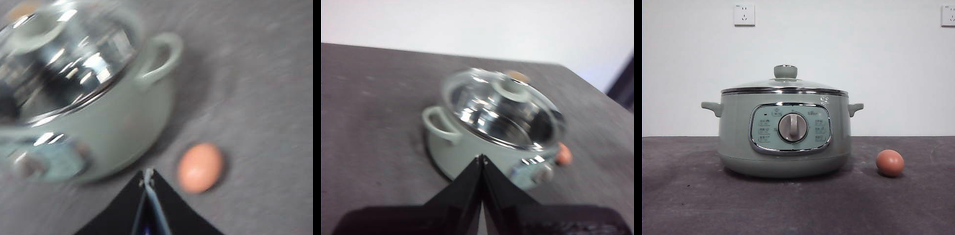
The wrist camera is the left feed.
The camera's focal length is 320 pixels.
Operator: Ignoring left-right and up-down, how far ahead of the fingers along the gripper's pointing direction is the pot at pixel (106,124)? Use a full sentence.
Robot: Depth-wise, along the approach, the pot at pixel (106,124) lies in front of the fingers by 19.1 cm.
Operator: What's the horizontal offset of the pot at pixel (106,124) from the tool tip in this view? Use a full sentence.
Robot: The side offset from the fingertips to the pot at pixel (106,124) works out to 4.2 cm to the left.
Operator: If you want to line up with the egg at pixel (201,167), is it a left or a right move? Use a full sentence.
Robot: Relative to the gripper, the egg at pixel (201,167) is on the right.
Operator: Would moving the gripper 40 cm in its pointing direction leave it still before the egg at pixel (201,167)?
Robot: No
